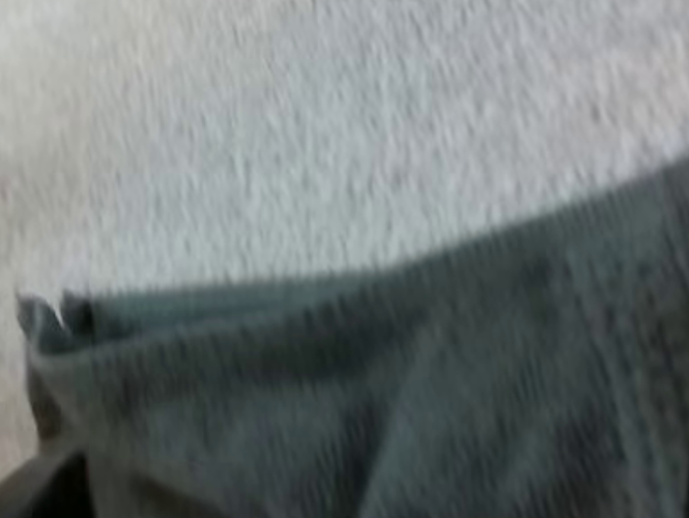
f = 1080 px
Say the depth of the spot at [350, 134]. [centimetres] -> Approximately 28.2 cm.
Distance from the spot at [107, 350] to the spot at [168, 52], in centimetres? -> Approximately 9.5 cm.
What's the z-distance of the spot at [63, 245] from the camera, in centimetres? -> Approximately 36.2 cm.
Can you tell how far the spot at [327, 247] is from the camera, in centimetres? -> Approximately 28.2 cm.
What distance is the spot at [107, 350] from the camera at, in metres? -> Approximately 0.313 m.
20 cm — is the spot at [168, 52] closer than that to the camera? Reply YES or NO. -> NO.
